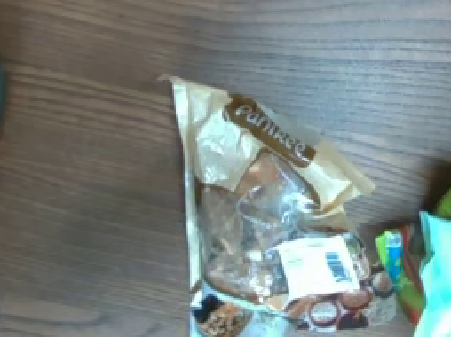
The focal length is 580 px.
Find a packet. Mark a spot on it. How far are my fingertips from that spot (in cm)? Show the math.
Where the fingertips would meet: pixel (287, 294), depth ≈ 9.5 cm
Packet: pixel (286, 275), depth ≈ 39.2 cm
Ahead = object depth - fingertip depth = 39.2 - 9.5 = 29.7 cm
Right of the fingertips ≈ -0.3 cm
Down from the fingertips ≈ 9.2 cm
Total distance = sqrt(ahead^2 + right^2 + down^2) = sqrt(29.7^2 + (-0.3)^2 + 9.2^2) = 31.1 cm
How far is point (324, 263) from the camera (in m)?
0.39
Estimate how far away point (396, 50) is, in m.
0.44
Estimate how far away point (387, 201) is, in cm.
43.7
